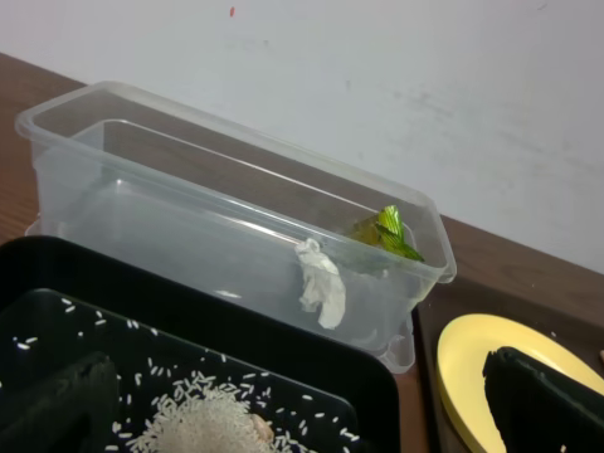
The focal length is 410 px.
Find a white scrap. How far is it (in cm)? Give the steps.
Position in the image: (325, 290)
Edges: (303, 285), (341, 281)
Size in pixels = sqrt((341 - 303)**2 + (285 - 281)**2) = 38 px
Physical size ~ 2.7 cm
Distance from the camera = focal length * physical size / size in pixels = 410 * 2.7 / 38 = 29.1 cm
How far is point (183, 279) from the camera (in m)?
0.310
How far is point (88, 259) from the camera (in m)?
0.270
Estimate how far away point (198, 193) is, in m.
0.263
